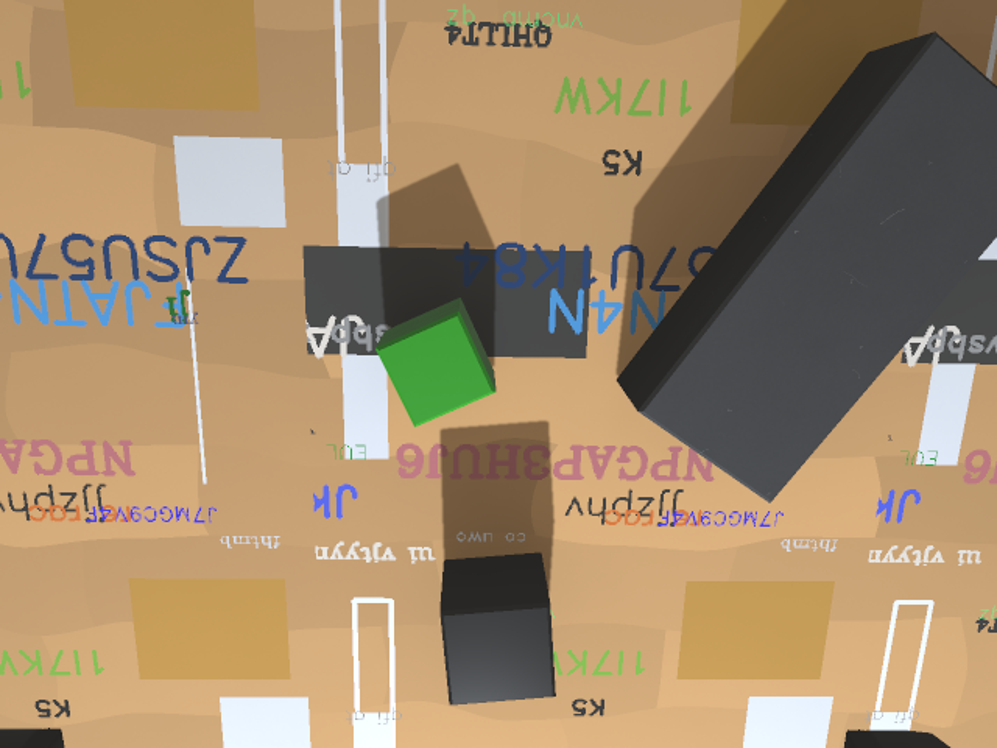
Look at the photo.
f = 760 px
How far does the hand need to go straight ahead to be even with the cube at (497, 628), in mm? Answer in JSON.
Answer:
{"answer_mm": 110}
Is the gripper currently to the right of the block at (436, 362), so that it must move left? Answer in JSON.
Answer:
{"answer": true}
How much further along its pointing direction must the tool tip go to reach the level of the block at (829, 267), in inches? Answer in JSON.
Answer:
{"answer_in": 4.4}
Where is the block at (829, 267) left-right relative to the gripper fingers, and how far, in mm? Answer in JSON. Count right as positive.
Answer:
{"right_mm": 83}
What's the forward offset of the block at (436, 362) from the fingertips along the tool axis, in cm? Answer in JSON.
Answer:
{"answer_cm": 11.7}
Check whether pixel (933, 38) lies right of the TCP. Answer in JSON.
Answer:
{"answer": true}
